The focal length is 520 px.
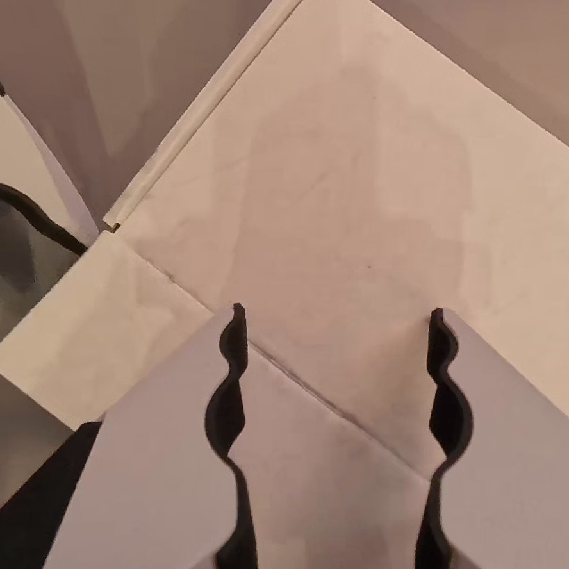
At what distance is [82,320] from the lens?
6.39 inches

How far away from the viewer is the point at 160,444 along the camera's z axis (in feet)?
0.285

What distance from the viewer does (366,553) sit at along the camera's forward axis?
0.138 m

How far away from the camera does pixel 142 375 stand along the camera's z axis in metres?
0.157

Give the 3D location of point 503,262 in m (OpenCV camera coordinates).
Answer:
(0.066, -0.006, 0.151)

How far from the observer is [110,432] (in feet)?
0.296

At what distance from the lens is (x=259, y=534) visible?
5.69 inches

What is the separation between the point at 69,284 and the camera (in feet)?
0.540

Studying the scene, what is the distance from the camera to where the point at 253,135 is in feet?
0.547

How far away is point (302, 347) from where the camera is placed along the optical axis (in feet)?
0.501
